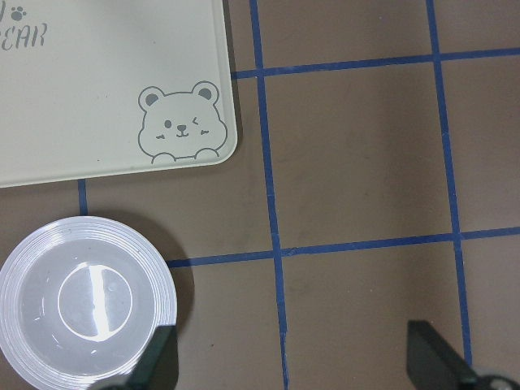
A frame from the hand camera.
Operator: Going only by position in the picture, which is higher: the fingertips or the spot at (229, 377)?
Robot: the fingertips
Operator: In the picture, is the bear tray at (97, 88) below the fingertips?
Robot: no
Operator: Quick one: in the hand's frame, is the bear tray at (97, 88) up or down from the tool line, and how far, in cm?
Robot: up by 15.8
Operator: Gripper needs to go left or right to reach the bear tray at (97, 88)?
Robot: left
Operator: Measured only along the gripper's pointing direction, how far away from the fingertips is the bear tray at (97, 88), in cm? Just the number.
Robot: 35.0
